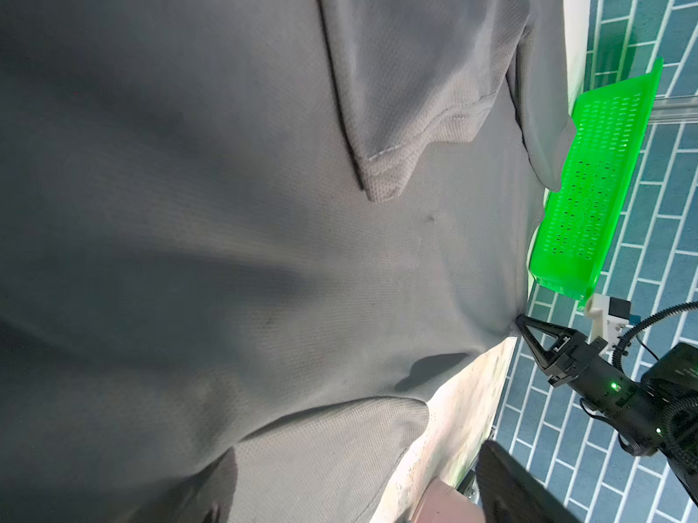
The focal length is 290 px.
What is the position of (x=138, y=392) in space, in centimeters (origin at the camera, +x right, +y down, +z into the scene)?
(-5.1, 3.0, 7.0)

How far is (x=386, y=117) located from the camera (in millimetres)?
104

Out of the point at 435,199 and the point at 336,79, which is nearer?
the point at 336,79

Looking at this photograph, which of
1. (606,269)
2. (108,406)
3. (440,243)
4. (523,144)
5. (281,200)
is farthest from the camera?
(606,269)

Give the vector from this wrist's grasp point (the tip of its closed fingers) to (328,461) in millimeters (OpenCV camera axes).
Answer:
(-11, 35, 48)

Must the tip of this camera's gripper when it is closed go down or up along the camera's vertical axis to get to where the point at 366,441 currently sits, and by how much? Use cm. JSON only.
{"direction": "down", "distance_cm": 3.7}

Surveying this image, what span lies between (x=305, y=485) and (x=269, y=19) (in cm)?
16.1

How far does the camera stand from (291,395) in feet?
0.356

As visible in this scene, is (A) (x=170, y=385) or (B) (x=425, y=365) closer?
(A) (x=170, y=385)

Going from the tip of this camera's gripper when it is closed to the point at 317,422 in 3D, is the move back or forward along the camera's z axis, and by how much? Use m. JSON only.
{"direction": "forward", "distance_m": 0.034}

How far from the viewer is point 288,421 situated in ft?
0.367

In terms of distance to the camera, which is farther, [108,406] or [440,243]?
[440,243]

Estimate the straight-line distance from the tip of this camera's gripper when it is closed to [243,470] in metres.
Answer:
0.041

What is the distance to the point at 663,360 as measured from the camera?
1.115ft

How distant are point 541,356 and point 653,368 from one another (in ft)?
0.384

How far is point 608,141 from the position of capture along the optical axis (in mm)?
479

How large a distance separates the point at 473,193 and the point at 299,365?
17.7 cm

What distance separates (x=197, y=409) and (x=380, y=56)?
0.381ft

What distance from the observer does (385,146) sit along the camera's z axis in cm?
10.5

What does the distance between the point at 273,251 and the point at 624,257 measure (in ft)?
2.629

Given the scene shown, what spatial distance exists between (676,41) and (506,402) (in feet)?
2.378

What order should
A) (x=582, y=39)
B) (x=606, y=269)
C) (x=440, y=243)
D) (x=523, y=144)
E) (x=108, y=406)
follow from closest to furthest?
(x=108, y=406) < (x=440, y=243) < (x=523, y=144) < (x=582, y=39) < (x=606, y=269)

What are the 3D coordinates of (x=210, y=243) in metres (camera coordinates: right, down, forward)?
(-0.036, -0.004, 0.076)

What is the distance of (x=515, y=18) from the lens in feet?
0.520

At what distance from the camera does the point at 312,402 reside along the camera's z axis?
12.0cm

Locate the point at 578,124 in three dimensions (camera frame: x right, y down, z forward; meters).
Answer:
(0.393, -0.218, 0.513)

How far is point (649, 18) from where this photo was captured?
18.81 inches
